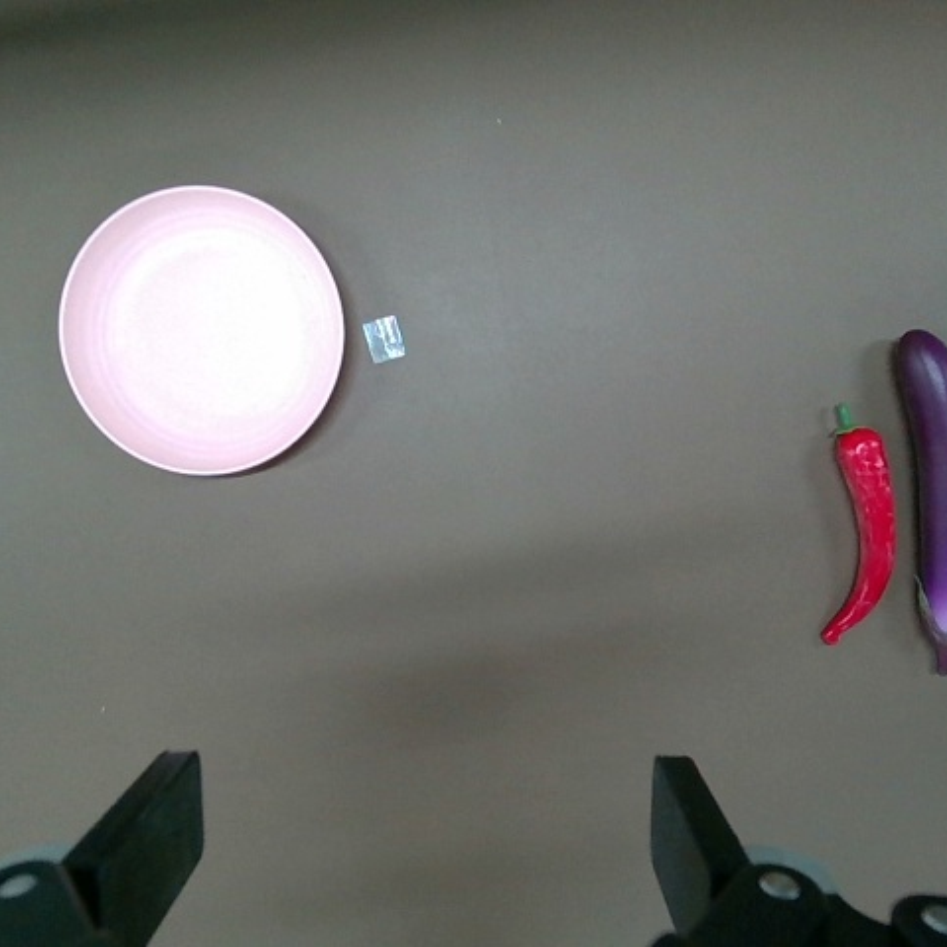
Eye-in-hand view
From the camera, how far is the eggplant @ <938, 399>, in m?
Approximately 0.520 meters.
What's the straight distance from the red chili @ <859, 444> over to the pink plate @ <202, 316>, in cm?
Approximately 47.3 centimeters.
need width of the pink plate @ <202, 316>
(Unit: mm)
Approximately 195 millimeters.
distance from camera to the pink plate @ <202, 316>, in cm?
Approximately 54.1 centimeters.
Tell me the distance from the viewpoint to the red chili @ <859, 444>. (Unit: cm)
Approximately 53.5 centimeters.
